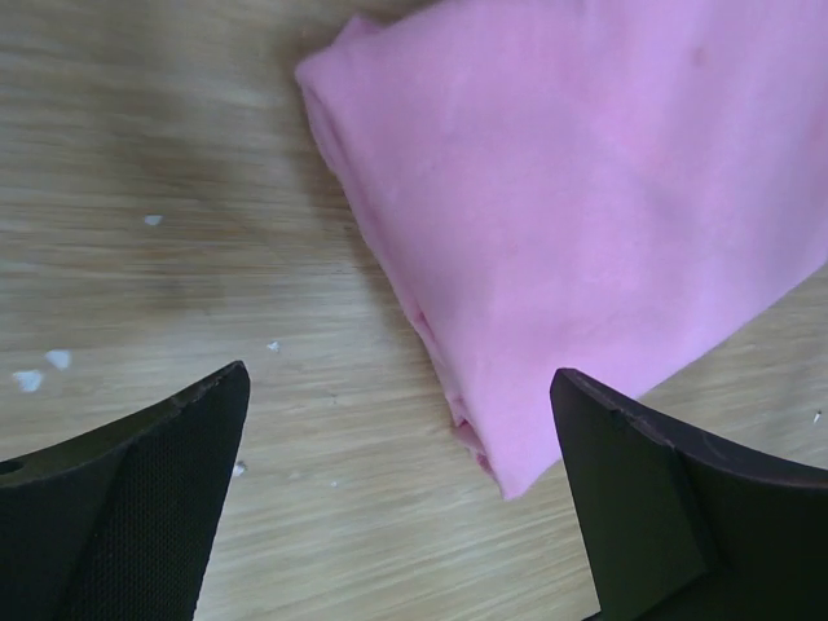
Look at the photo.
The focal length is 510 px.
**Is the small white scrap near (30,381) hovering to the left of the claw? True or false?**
True.

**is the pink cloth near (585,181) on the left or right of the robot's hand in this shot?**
Right.

